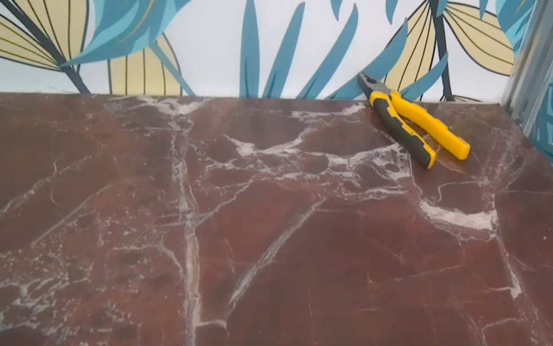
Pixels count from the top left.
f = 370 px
**Okay, the surface at (88, 100) versus the surface at (75, 257): which one's closer to the camera? Answer in a sentence.**
Of the surface at (88, 100) and the surface at (75, 257), the camera is closer to the surface at (75, 257).

**What is the distance between the camera and the surface at (249, 269)? Measure in metres. Answer in a sentence.**
The camera sees the surface at (249, 269) at a depth of 0.255m.

**Any idea how far the surface at (228, 74) is from the surface at (522, 231)? Measure in metres. Answer in a sentence.**
The distance of the surface at (228, 74) from the surface at (522, 231) is about 0.355m.

**How far does the surface at (522, 231) lie from the point of view of this shot? Measure in metres. Answer in a sentence.**
The camera is separated from the surface at (522, 231) by 0.263m.

